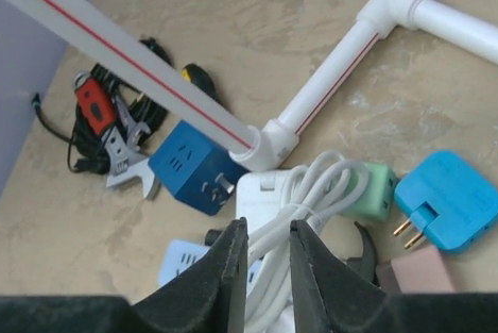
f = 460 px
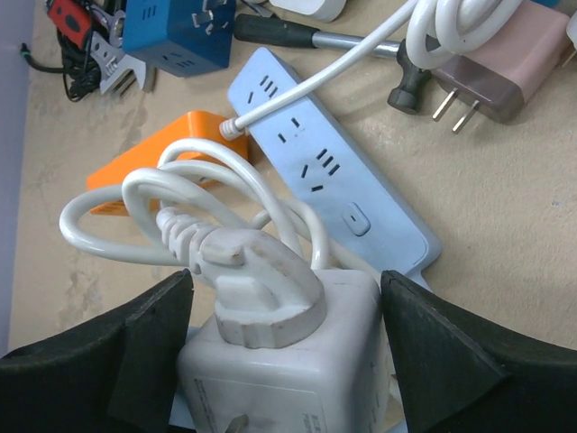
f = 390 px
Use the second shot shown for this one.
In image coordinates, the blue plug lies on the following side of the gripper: left.
